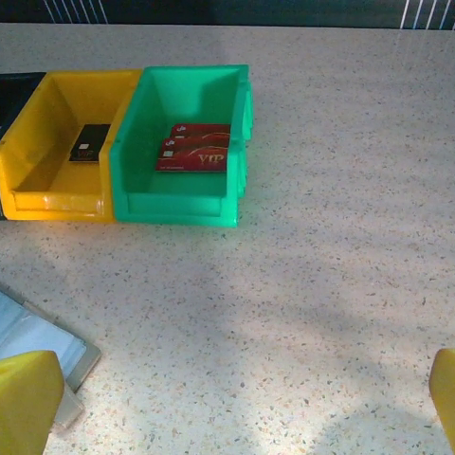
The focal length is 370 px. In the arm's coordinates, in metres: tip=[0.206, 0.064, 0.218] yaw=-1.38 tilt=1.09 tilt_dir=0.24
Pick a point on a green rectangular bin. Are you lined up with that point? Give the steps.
Green rectangular bin: pixel (173, 95)
Going straight down, the gripper lands at: (269, 452)
Gap right in the image: about -0.092 m
Gap up in the image: about 0.351 m
Image right, in the arm's axes = (cos(yaw), sin(yaw)) = (cos(-1.38), sin(-1.38)) = (0.190, -0.982)
Image up, in the arm's axes = (-sin(yaw), cos(yaw)) = (0.982, 0.190)
Move = gap right * image right + gap up * image up = -0.092 * (0.190, -0.982) + 0.351 * (0.982, 0.190) = (0.327, 0.157) m
New position = tip + move = (0.206, 0.064) + (0.327, 0.157) = (0.533, 0.221) m
Distance to move = sqrt(0.327^2 + 0.157^2) = 0.363 m
Lined up (within 0.02 m)? 0.363 >= 0.02, so no
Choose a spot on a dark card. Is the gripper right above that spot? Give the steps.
Dark card: pixel (89, 142)
Going straight down, the gripper lands at: (269, 452)
Gap right in the image: about -0.206 m
Gap up in the image: about 0.329 m
Image right, in the arm's axes = (cos(yaw), sin(yaw)) = (cos(-1.38), sin(-1.38)) = (0.190, -0.982)
Image up, in the arm's axes = (-sin(yaw), cos(yaw)) = (0.982, 0.190)
Move = gap right * image right + gap up * image up = -0.206 * (0.190, -0.982) + 0.329 * (0.982, 0.190) = (0.284, 0.265) m
New position = tip + move = (0.206, 0.064) + (0.284, 0.265) = (0.490, 0.329) m
Distance to move = sqrt(0.284^2 + 0.265^2) = 0.388 m
Lined up (within 0.02 m)? 0.388 >= 0.02, so no
